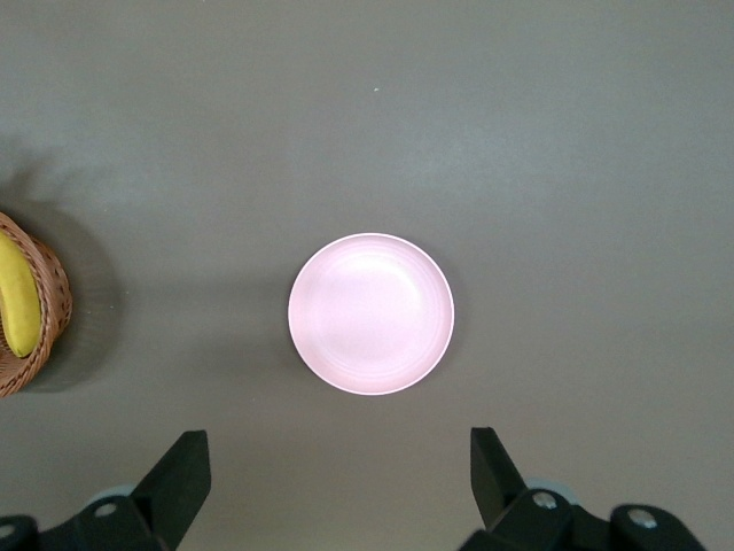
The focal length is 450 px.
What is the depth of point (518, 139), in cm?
51.5
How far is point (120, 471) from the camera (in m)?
0.60
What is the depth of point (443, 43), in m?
0.50
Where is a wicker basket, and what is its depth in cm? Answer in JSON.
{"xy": [52, 281], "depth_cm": 50.2}
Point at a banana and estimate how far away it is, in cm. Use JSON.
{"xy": [18, 293], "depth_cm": 50.9}
